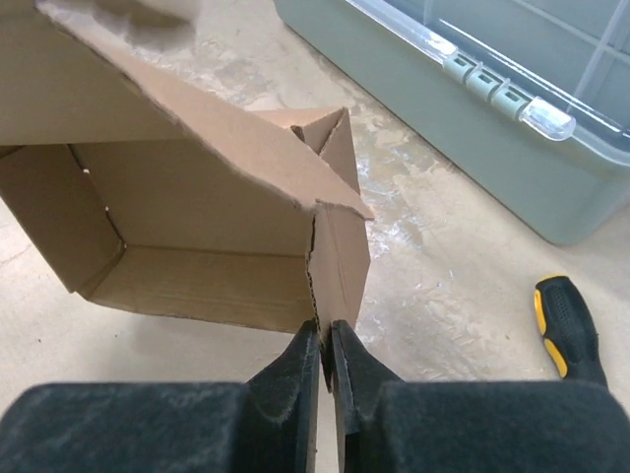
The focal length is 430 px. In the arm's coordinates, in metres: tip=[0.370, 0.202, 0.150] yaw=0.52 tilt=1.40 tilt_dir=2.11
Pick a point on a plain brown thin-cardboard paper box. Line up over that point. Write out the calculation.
Plain brown thin-cardboard paper box: pixel (183, 199)
Going straight down, the gripper lands at: (326, 318)
Gap right in the picture ~ -0.086 m
Gap up in the picture ~ 0.093 m
Picture right, in the arm's axes = (cos(yaw), sin(yaw)) = (cos(0.52), sin(0.52)) = (0.868, 0.497)
Picture up, in the arm's axes = (-sin(yaw), cos(yaw)) = (-0.497, 0.868)
Move = gap right * picture right + gap up * picture up = -0.086 * (0.868, 0.497) + 0.093 * (-0.497, 0.868) = (-0.121, 0.038) m
New position = tip + move = (0.370, 0.202) + (-0.121, 0.038) = (0.249, 0.240) m
Distance to move = sqrt((-0.121)**2 + 0.038**2) = 0.127 m
Already lined up (within 0.02 m)? 0.127 >= 0.02, so no
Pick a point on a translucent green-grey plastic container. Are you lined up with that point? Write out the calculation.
Translucent green-grey plastic container: pixel (565, 93)
Going straight down, the gripper lands at: (326, 318)
Gap right in the picture ~ 0.120 m
Gap up in the picture ~ 0.123 m
Picture right, in the arm's axes = (cos(yaw), sin(yaw)) = (cos(0.52), sin(0.52)) = (0.868, 0.497)
Picture up, in the arm's axes = (-sin(yaw), cos(yaw)) = (-0.497, 0.868)
Move = gap right * picture right + gap up * picture up = 0.120 * (0.868, 0.497) + 0.123 * (-0.497, 0.868) = (0.043, 0.166) m
New position = tip + move = (0.370, 0.202) + (0.043, 0.166) = (0.413, 0.368) m
Distance to move = sqrt(0.043**2 + 0.166**2) = 0.171 m
Lined up (within 0.02 m)? 0.171 >= 0.02, so no
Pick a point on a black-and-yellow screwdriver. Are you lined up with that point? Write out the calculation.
Black-and-yellow screwdriver: pixel (565, 322)
Going straight down, the gripper lands at: (326, 318)
Gap right in the picture ~ 0.128 m
Gap up in the picture ~ 0.038 m
Picture right, in the arm's axes = (cos(yaw), sin(yaw)) = (cos(0.52), sin(0.52)) = (0.868, 0.497)
Picture up, in the arm's axes = (-sin(yaw), cos(yaw)) = (-0.497, 0.868)
Move = gap right * picture right + gap up * picture up = 0.128 * (0.868, 0.497) + 0.038 * (-0.497, 0.868) = (0.092, 0.097) m
New position = tip + move = (0.370, 0.202) + (0.092, 0.097) = (0.462, 0.299) m
Distance to move = sqrt(0.092**2 + 0.097**2) = 0.134 m
Lined up (within 0.02 m)? 0.134 >= 0.02, so no
